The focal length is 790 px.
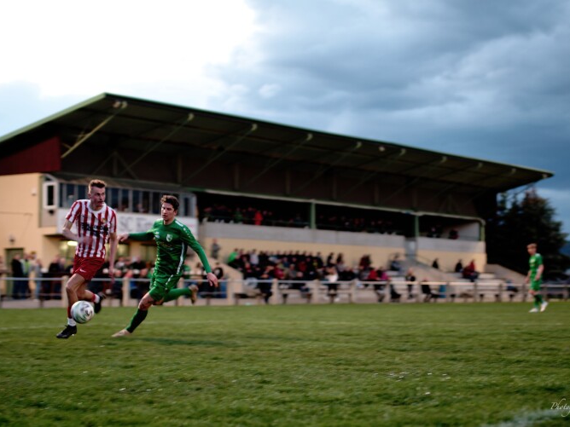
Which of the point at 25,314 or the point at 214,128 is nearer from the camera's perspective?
the point at 25,314

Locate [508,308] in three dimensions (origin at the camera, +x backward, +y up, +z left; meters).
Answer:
(-27.87, -3.32, -7.81)

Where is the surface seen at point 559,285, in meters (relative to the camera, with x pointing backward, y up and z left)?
(-42.70, -3.89, -14.69)

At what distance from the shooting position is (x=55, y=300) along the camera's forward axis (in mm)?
25372

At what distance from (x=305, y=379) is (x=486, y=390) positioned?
1556mm

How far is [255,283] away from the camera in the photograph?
30932mm

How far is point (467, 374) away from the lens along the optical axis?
7180 mm

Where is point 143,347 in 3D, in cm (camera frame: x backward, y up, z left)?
(-993, -170, 179)

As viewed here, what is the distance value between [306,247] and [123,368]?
4131cm

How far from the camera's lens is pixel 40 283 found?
25.2m

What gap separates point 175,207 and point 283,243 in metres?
36.4

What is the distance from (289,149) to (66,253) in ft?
50.2

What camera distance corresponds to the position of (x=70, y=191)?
121ft

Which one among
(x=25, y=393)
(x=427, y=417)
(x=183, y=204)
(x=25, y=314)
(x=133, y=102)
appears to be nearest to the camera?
(x=427, y=417)

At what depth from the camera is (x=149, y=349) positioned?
9.70 meters

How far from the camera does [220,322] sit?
1639cm

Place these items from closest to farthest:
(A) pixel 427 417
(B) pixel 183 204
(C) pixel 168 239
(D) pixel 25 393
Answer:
(A) pixel 427 417 < (D) pixel 25 393 < (C) pixel 168 239 < (B) pixel 183 204

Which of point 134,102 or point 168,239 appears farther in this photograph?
point 134,102

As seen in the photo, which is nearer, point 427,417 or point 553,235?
point 427,417

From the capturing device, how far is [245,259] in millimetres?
38427

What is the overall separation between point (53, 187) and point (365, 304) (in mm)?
15628

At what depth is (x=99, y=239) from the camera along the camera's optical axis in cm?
1090

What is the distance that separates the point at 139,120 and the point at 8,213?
780 centimetres
